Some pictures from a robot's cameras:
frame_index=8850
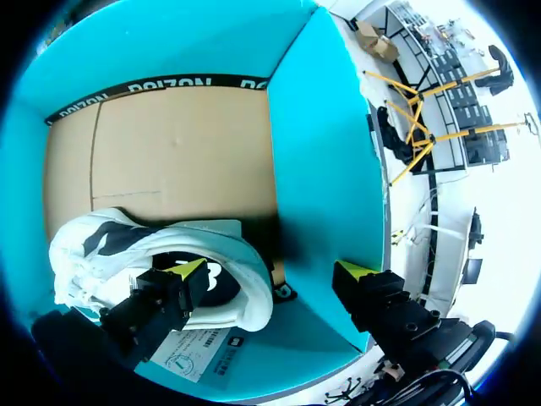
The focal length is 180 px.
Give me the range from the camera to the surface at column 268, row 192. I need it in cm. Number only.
21.8
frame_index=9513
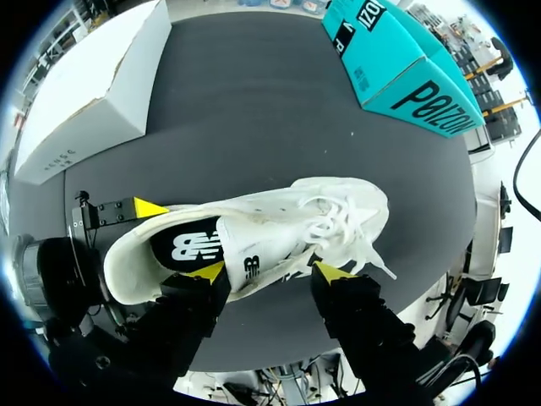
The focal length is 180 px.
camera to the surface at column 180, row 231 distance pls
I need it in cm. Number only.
15.2
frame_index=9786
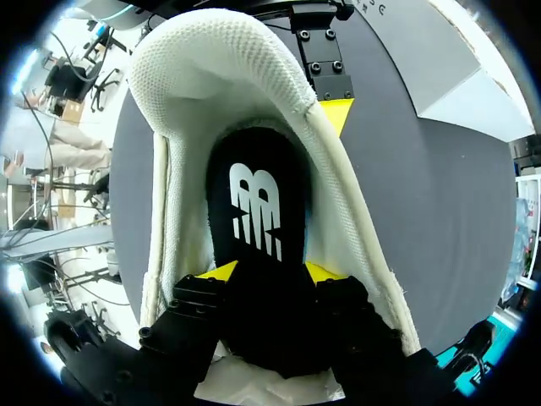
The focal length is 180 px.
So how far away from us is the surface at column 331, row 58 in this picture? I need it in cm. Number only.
6.7
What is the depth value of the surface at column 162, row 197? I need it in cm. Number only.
6.8
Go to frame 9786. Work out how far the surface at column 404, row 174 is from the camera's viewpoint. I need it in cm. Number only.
11.9
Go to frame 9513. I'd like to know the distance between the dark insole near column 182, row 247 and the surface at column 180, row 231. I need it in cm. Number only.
1.5
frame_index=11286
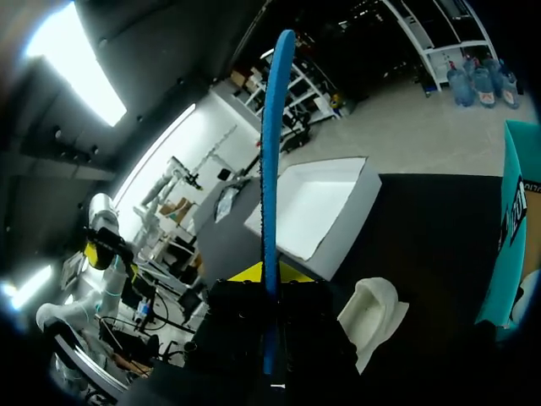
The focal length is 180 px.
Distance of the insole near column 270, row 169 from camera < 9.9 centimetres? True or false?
true
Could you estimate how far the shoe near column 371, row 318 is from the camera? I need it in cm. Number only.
18.6
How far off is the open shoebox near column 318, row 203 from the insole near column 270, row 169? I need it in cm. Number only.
52.7
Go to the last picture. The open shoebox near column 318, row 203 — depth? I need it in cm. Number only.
58.0
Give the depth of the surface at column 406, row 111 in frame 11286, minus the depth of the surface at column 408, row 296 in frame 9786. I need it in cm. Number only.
151.6
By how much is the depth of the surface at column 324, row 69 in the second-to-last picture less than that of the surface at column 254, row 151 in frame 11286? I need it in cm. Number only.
495.7
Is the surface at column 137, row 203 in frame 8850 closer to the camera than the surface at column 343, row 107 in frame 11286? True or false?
true
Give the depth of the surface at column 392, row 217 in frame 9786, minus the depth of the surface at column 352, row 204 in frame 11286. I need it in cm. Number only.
-23.8
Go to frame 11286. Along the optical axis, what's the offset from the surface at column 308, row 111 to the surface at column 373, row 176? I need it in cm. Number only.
-356.5
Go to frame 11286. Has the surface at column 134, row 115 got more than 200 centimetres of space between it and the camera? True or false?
true
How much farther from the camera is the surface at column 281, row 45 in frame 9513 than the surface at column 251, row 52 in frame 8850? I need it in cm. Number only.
8.8
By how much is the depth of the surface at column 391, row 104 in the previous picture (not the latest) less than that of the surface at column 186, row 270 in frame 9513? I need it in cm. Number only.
3.3
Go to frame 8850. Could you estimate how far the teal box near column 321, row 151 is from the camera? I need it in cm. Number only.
12.6
